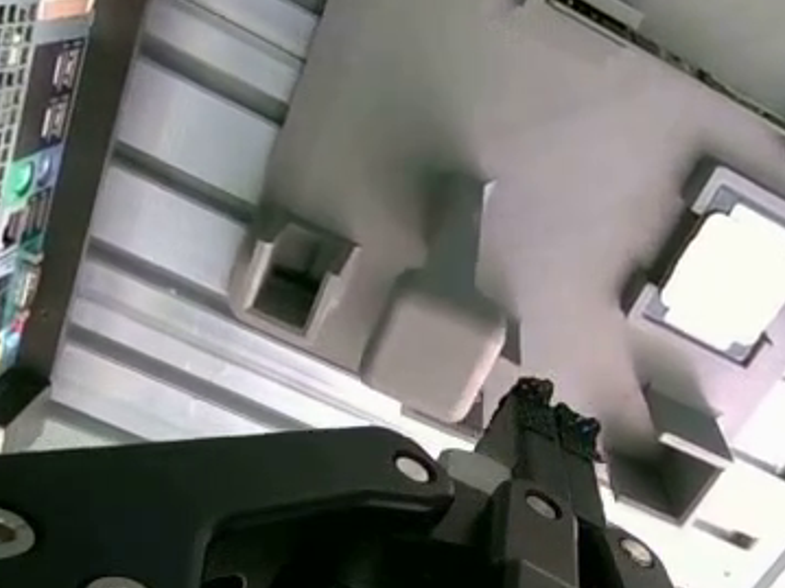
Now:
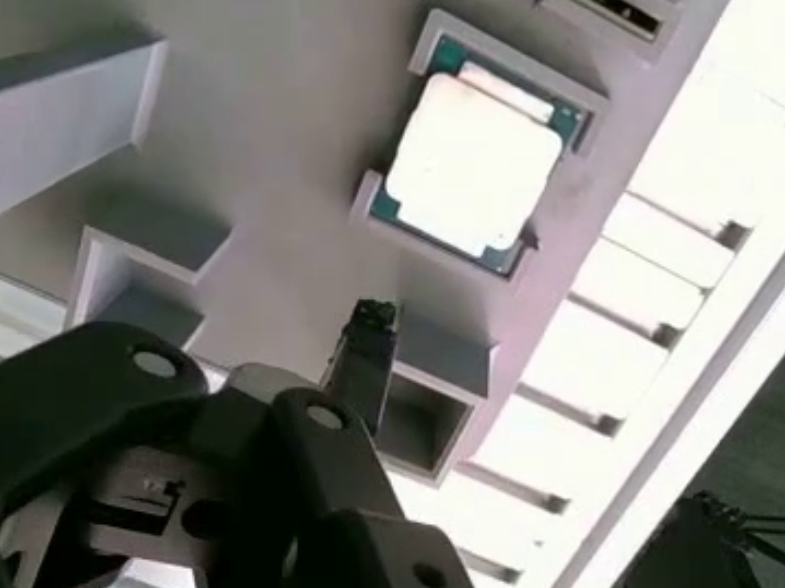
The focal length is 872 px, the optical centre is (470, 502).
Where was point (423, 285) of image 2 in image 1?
[669, 370]
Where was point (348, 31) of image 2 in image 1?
[639, 178]
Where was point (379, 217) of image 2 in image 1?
[650, 318]
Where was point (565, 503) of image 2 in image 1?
[753, 541]
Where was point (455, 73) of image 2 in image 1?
[728, 213]
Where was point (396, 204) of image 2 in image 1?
[665, 309]
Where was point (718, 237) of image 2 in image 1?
out of view
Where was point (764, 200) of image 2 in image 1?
out of view
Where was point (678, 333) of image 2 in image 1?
out of view
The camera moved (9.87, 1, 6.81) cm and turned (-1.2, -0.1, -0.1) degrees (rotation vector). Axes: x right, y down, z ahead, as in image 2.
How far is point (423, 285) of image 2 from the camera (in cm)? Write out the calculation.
In image 1: (669, 370)
Lens distortion: small
Without the rotation = (669, 370) rotated by (1.2, 0.1, 0.1) degrees = (672, 352)
Disparity in x = 672 - 423 = 249 px
Pixels from centre = 672 - 470 = 202 px
Depth = (focal length * move right - pixels from centre * move ahead) / disparity = (872 * 9.87 - 202 * 6.81) / 249 = (8606.64 - 1375.62) / 249 = 7231.02 / 249 = 29.0 cm
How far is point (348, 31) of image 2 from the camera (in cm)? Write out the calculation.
In image 1: (639, 178)
Lens distortion: small
Without the rotation = (639, 178) rotated by (1.2, 0.1, 0.1) degrees = (643, 157)
Disparity in x = 643 - 348 = 295 px
Pixels from centre = 643 - 470 = 173 px
Depth = (focal length * move right - pixels from centre * move ahead) / disparity = (872 * 9.87 - 173 * 6.81) / 295 = (8606.64 - 1178.13) / 295 = 7428.51 / 295 = 25.2 cm
